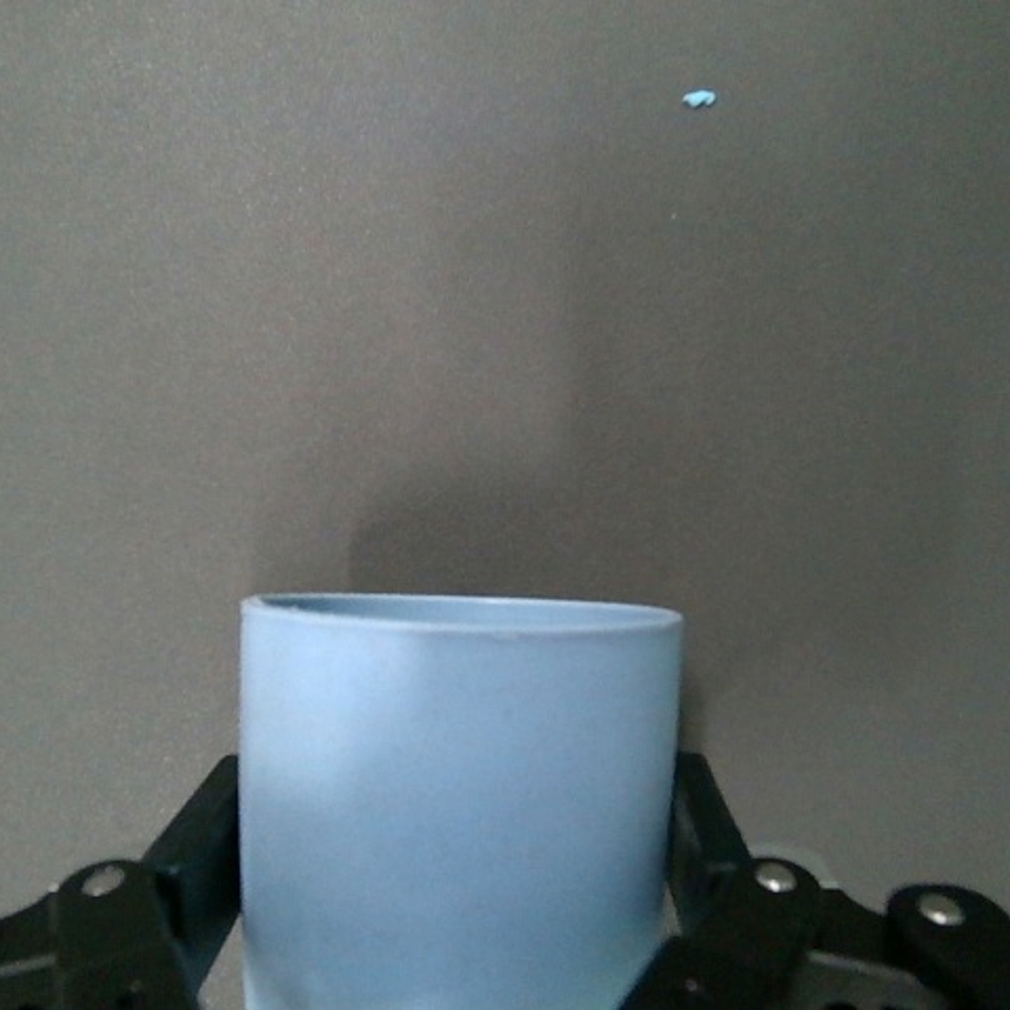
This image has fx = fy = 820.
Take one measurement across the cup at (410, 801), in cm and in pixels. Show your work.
Physical span ≈ 6.5 cm
Endpoints: (240, 801), (670, 801)
Span in pixels = 670 - 240 = 430 px
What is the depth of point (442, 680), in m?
0.10
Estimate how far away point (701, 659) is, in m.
0.18
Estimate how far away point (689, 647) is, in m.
0.18
